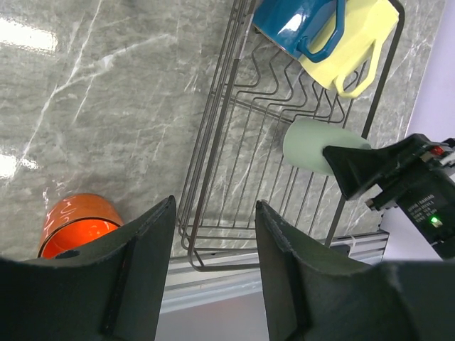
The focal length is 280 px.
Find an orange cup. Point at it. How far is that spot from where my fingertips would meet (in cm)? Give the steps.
Where the fingertips would meet: pixel (215, 205), depth ≈ 14.9 cm
Orange cup: pixel (81, 218), depth ≈ 26.8 cm
Forward = object depth − fingertip depth = 26.8 − 14.9 = 11.9 cm
Right of the fingertips ≈ -13.5 cm
Down from the fingertips ≈ 2.7 cm
Total distance = √(forward² + right² + down²) = √(11.9² + (-13.5)² + 2.7²) = 18.2 cm
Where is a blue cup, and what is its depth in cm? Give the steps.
Position in the image: (291, 23)
Edges: (261, 31), (343, 31)
Span in pixels = 343 − 261 = 82 px
Real span ≈ 8.8 cm
Distance from the camera = focal length × real span ÷ span in pixels = 280 × 8.8 ÷ 82 = 30.0 cm
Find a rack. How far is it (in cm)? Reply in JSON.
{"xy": [261, 89], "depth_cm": 43.7}
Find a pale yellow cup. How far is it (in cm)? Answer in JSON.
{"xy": [372, 19], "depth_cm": 31.9}
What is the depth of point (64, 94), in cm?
30.4
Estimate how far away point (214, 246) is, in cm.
47.2
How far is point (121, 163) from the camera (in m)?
0.355
